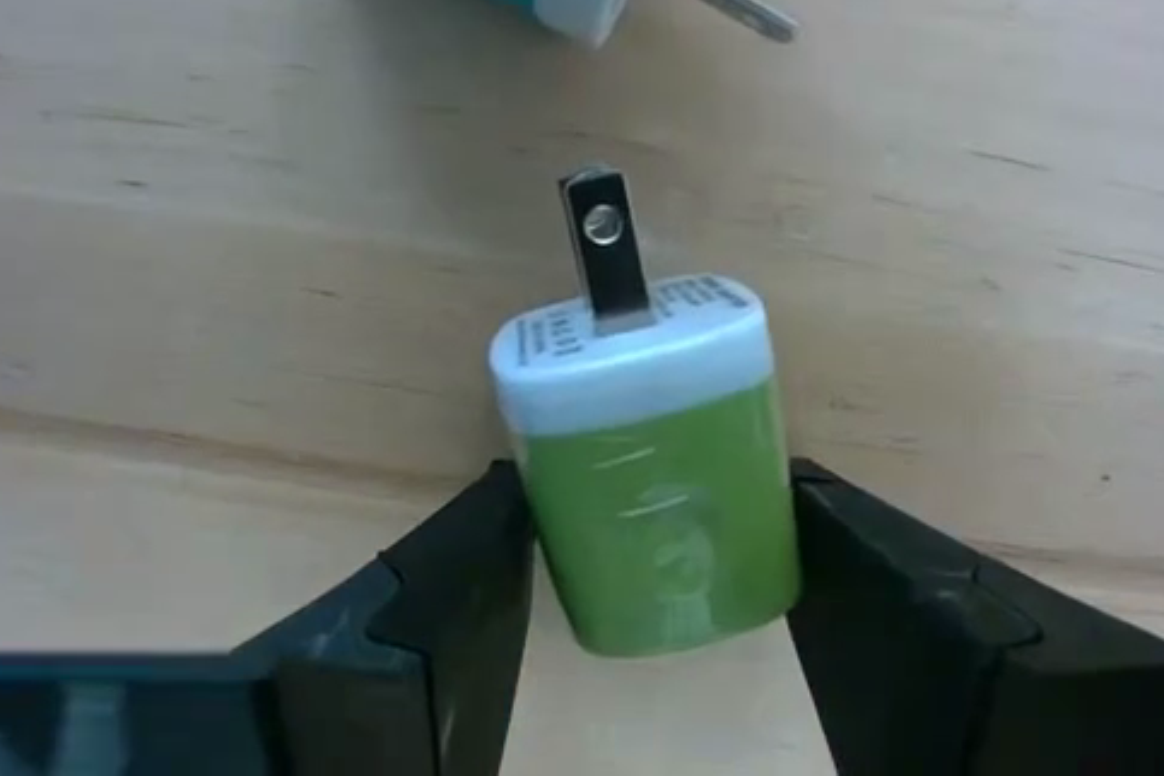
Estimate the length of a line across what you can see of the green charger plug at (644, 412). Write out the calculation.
True span ≈ 5.2 cm
Opposite edges: (588, 172), (699, 644)
Apparent span = √((699 - 588)² + (644 - 172)²) = 485 px
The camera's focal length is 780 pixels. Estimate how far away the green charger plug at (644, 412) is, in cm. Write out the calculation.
Distance = focal length · true span / apparent span = 780 · 5.2 / 485 = 8.4 cm
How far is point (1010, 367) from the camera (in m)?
0.100
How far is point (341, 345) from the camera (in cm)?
10.2
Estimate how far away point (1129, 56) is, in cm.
9.0
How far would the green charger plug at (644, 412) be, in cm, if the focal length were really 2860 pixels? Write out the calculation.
Distance = focal length · true span / apparent span = 2860 · 5.2 / 485 = 30.7 cm
